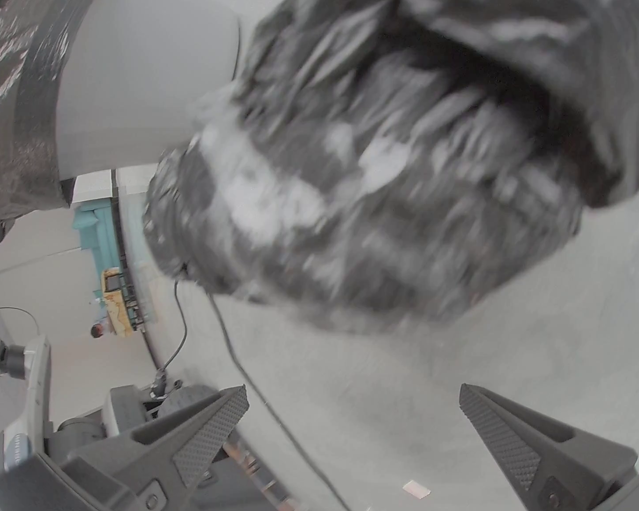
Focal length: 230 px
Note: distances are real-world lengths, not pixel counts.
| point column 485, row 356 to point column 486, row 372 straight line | 1.2cm |
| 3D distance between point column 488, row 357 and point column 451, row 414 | 6.8cm |
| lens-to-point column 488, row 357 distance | 11.5cm |
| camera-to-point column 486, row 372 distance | 11.5cm |
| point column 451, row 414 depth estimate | 14.0cm |
